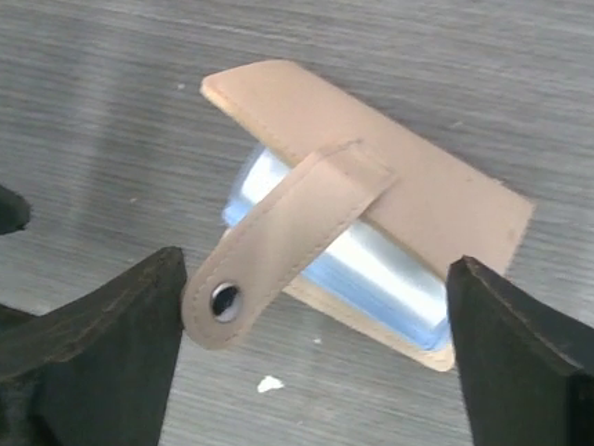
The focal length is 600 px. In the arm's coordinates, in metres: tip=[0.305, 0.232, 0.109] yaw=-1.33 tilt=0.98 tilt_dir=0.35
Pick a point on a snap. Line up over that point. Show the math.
Snap: pixel (225, 303)
Where the gripper would land: (346, 264)
Offset right in the picture ≈ -0.017 m
Offset up in the picture ≈ -0.008 m
Picture right, in the arm's axes = (cos(yaw), sin(yaw)) = (cos(-1.33), sin(-1.33)) = (0.238, -0.971)
Picture up, in the arm's axes = (-sin(yaw), cos(yaw)) = (0.971, 0.238)
Move = offset right * picture right + offset up * picture up = -0.017 * (0.238, -0.971) + (-0.008) * (0.971, 0.238) = (-0.012, 0.015) m
Target = tip + move = (0.305, 0.232) + (-0.012, 0.015) = (0.293, 0.247) m
Length of the move = sqrt((-0.012)^2 + 0.015^2) = 0.019 m
Already lined up (within 0.02 m)? 0.019 < 0.02, so yes
